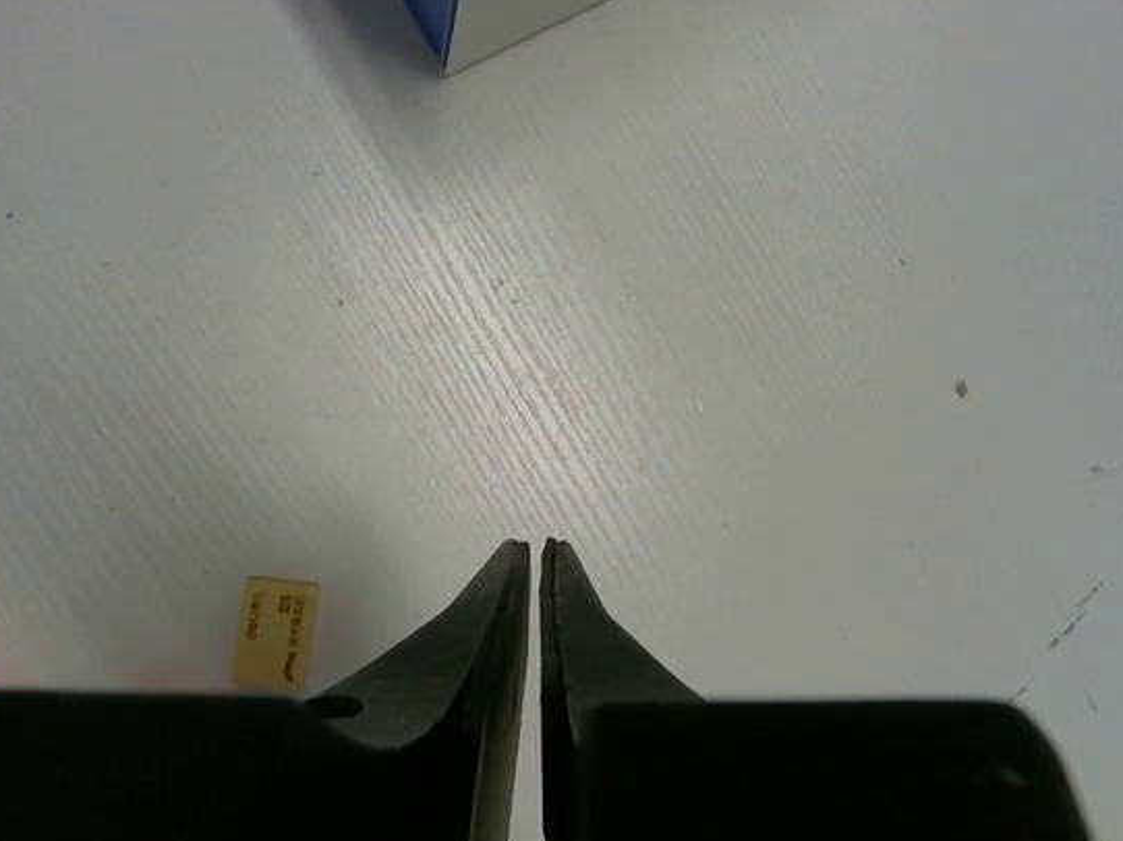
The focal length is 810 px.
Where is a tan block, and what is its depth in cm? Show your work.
Pixel: (280, 630)
Edge pixels: (238, 630), (312, 639)
Span in pixels = √((312 - 238)² + (639 - 630)²) = 75 px
Actual span ≈ 2.3 cm
Distance = focal length × actual span / span in pixels = 810 × 2.3 / 75 = 24.8 cm
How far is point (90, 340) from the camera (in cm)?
25.1
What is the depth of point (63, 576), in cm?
24.9
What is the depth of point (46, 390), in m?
0.25
